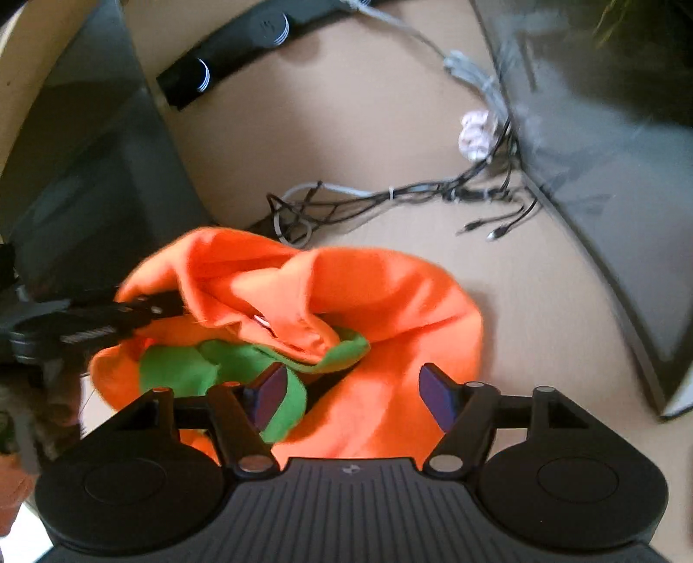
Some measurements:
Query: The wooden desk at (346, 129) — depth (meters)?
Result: 0.415 m, roughly.
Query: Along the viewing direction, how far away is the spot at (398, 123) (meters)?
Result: 0.398 m.
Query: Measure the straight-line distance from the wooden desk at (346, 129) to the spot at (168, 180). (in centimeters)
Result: Estimated: 25.6 cm.
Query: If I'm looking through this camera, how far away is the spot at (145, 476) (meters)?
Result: I'd estimate 0.046 m.
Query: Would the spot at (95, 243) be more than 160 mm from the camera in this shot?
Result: yes
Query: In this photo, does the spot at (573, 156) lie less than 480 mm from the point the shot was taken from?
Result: yes
